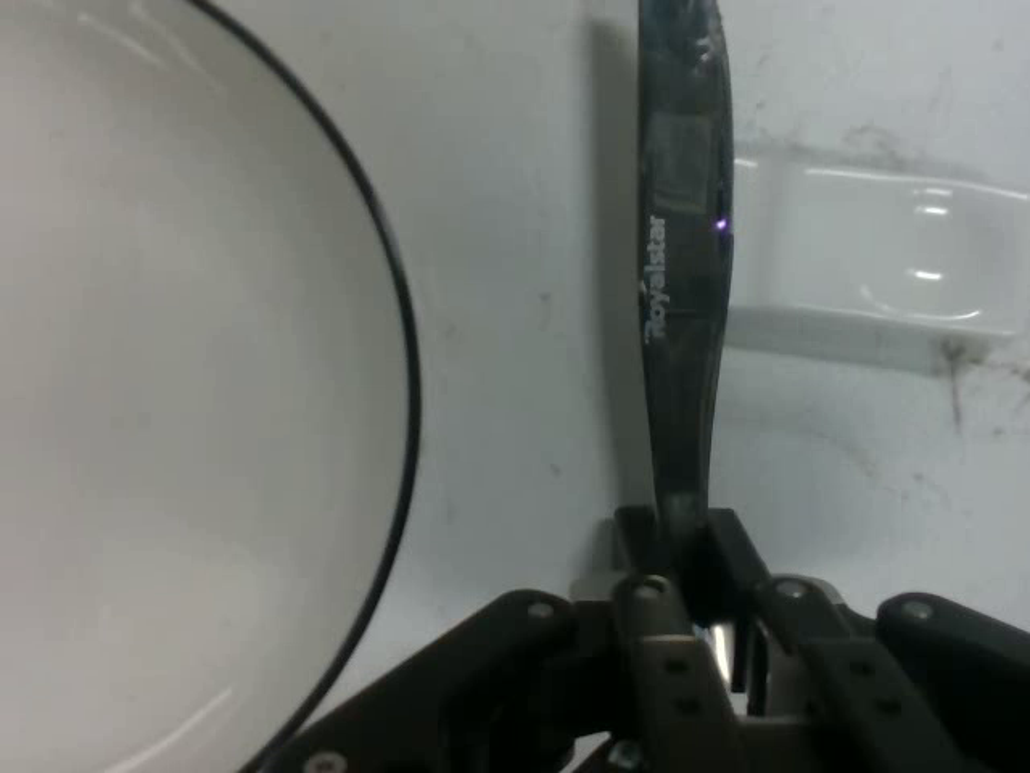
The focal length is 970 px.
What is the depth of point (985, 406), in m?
0.217
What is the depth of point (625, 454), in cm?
21.8
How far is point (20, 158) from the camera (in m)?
0.216
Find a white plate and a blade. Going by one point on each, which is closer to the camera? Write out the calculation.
White plate: pixel (210, 387), depth ≈ 21.6 cm
Blade: pixel (684, 256), depth ≈ 17.3 cm
Comparison: 17.3 < 21.6
Answer: blade
